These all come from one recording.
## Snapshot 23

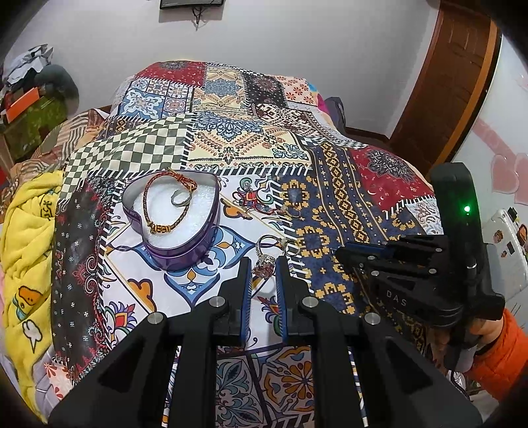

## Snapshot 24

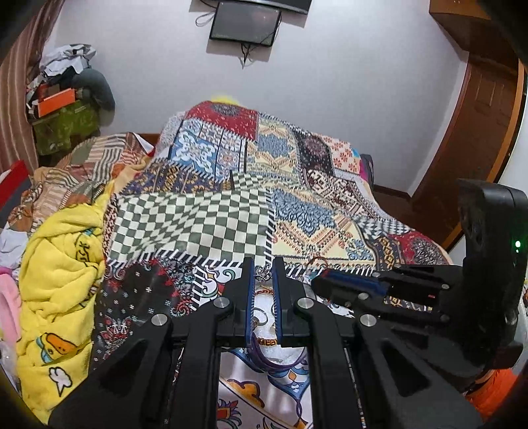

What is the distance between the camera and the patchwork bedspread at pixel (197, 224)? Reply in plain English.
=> The camera is 0.244 metres from the patchwork bedspread at pixel (197, 224).
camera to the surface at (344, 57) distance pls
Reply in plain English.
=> 1.036 metres from the camera.
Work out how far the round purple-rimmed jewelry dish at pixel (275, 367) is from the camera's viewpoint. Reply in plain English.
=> About 0.138 metres.
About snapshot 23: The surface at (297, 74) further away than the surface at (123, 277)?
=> Yes
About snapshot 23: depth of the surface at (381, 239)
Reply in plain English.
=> Around 0.232 metres.
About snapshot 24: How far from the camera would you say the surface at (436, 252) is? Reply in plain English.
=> Close to 0.319 metres.
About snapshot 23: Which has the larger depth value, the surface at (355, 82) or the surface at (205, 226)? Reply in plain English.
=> The surface at (355, 82) is the farther one.
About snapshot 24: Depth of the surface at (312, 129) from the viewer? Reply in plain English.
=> It's about 1.421 metres away.
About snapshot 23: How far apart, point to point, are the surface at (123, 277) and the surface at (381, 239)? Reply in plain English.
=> Close to 0.294 metres.
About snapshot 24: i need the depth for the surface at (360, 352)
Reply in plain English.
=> The depth is 0.053 metres.
